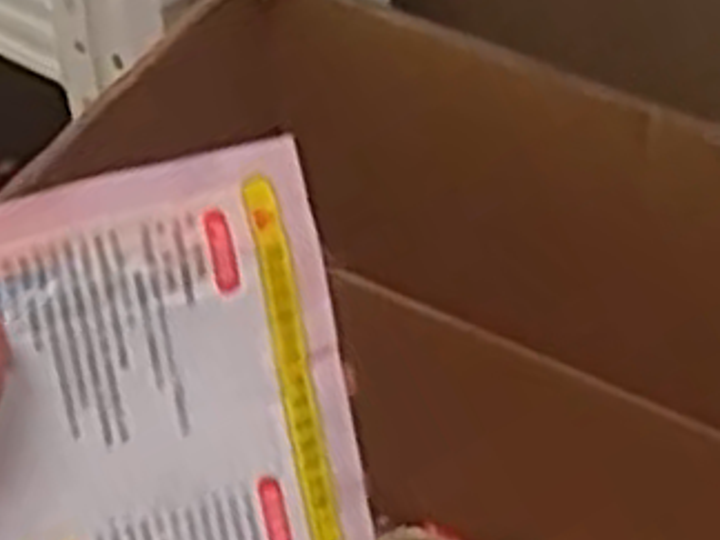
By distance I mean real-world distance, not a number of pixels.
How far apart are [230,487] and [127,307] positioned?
1.95 inches

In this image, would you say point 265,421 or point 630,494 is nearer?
point 265,421

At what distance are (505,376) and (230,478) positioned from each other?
611 mm

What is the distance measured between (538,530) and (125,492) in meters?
0.64

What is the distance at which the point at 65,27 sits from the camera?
758 millimetres

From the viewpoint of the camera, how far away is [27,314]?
1.087 ft

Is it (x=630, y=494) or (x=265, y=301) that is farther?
(x=630, y=494)

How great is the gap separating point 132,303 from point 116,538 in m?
0.06

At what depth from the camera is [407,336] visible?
0.95 metres

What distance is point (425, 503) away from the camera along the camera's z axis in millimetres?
969

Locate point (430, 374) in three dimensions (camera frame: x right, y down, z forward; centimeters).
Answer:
(4.4, 6.6, 95.7)

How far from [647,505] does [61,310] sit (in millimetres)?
666

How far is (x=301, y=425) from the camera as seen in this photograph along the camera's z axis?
13.90 inches

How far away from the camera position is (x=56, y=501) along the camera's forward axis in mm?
342

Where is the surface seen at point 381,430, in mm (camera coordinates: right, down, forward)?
(13, 102, 967)

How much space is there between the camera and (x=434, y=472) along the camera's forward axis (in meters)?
0.97

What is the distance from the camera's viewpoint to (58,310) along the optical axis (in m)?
0.33

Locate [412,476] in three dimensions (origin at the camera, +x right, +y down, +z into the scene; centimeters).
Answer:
(3.3, 13.2, 97.0)

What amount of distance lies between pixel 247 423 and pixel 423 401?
615 millimetres

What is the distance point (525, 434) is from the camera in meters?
0.95
